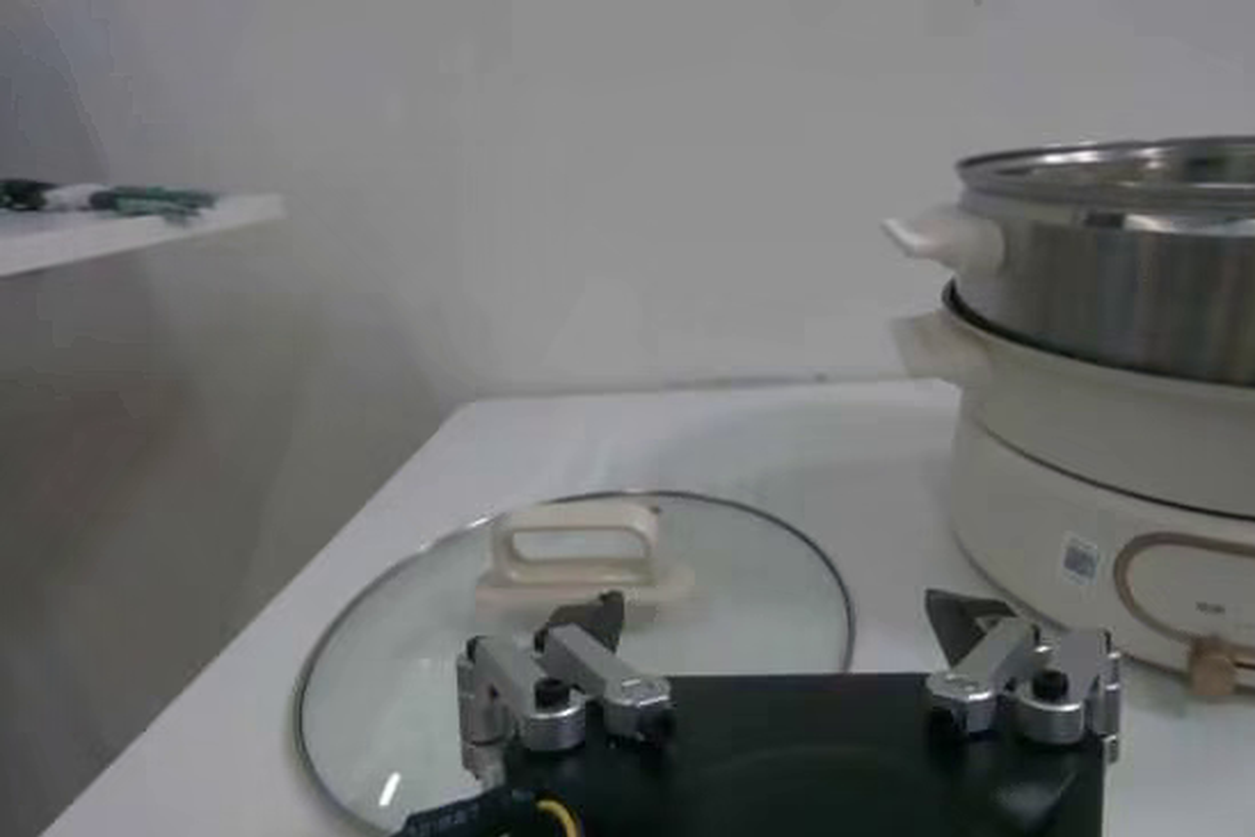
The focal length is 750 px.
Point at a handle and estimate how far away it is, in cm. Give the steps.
Location: (597, 515)
Edges: (574, 504), (574, 584)
Apparent size = 584 − 504 = 80 px
Real size ≈ 4.1 cm
Distance = focal length × real size / apparent size = 750 × 4.1 / 80 = 38.4 cm
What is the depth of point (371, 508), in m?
0.541
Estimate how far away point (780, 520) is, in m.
0.491
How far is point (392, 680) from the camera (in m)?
0.372
